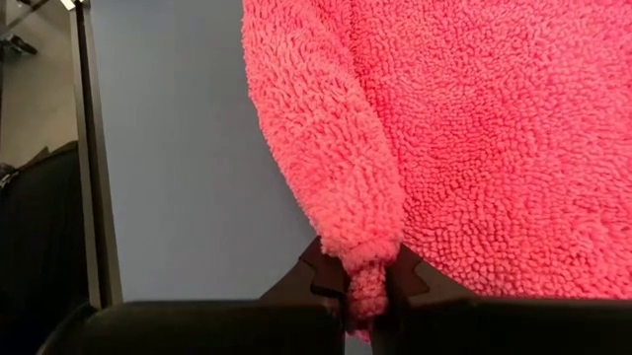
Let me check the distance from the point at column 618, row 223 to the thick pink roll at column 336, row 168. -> 10.2cm
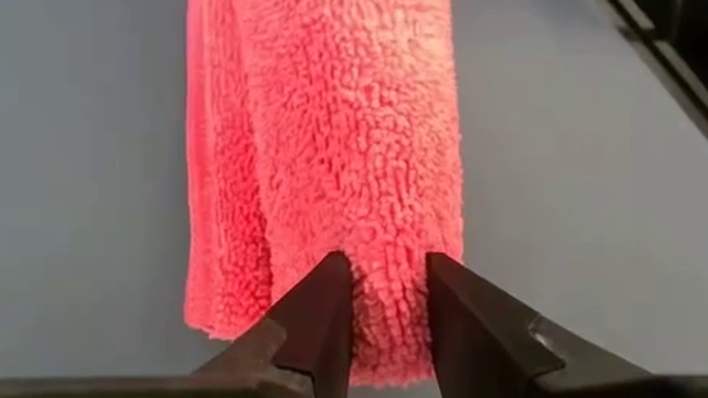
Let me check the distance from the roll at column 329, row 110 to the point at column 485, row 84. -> 9.0cm
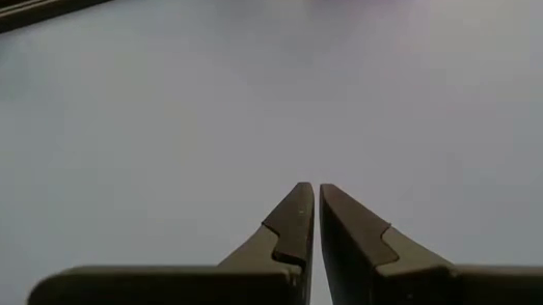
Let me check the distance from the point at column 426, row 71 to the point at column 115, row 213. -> 34.4cm
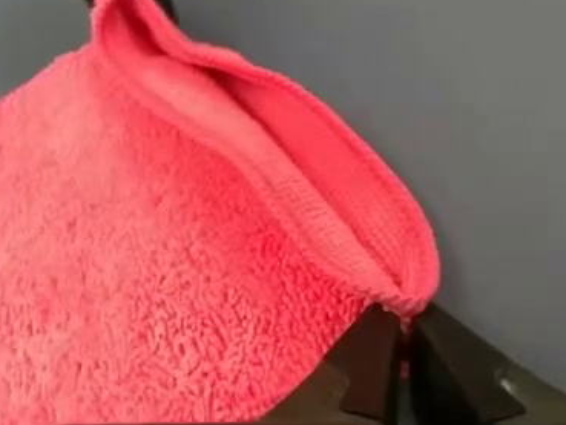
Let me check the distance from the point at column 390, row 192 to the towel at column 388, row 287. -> 2.4cm
